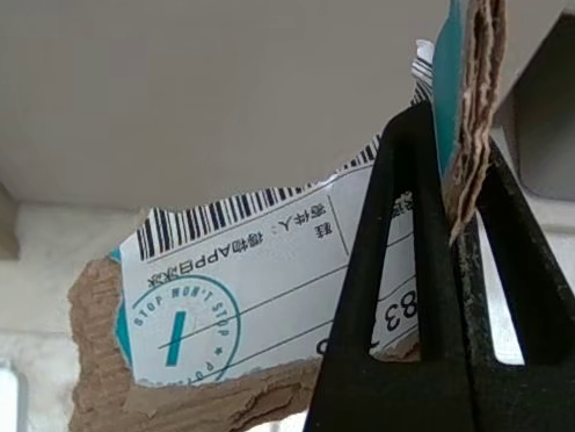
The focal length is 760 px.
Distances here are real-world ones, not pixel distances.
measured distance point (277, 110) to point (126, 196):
27.8 cm
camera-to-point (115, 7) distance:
43.3 cm
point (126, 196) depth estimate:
77.4 cm
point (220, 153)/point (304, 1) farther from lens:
Point (220, 153)
